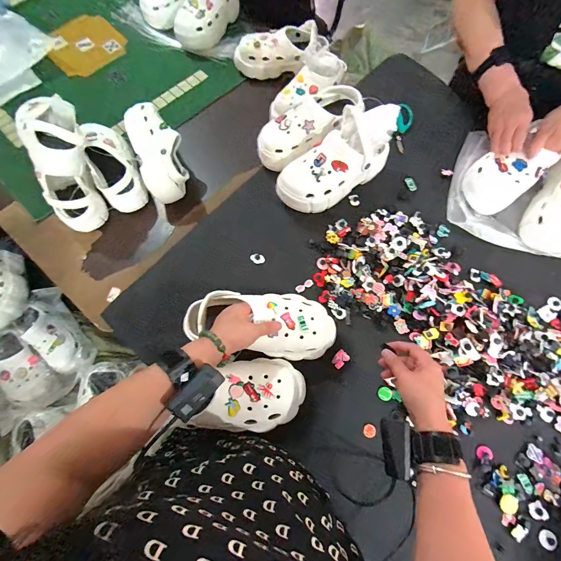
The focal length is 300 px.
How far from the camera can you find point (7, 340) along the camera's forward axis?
2.503ft

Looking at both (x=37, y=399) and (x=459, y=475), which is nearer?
(x=459, y=475)

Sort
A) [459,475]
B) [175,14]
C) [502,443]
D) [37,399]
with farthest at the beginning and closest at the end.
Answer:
[175,14], [37,399], [502,443], [459,475]

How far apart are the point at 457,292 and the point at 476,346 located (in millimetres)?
106

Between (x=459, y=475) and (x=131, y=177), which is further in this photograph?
(x=131, y=177)

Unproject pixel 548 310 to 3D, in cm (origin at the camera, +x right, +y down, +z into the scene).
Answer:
(53.6, 6.2, 58.7)

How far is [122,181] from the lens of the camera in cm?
71.9

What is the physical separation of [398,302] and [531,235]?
30.7 centimetres

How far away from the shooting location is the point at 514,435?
51.7 centimetres

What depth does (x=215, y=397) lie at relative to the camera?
1.499 feet

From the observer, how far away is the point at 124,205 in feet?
2.420

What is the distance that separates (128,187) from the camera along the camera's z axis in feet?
2.377

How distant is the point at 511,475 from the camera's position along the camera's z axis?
19.37 inches

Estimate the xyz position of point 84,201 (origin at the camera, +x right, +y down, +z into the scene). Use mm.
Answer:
(-448, -178, 696)

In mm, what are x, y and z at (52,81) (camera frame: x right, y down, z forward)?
(-656, -569, 894)

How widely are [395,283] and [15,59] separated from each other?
116.0 cm

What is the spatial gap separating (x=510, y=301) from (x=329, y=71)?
2.371 feet

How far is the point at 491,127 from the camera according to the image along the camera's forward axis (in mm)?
610

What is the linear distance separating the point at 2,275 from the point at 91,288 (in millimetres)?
312

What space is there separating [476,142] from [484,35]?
18.9cm

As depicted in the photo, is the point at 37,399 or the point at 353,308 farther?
the point at 37,399

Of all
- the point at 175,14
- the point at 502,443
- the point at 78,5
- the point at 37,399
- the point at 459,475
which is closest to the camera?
the point at 459,475

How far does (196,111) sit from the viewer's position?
0.925m
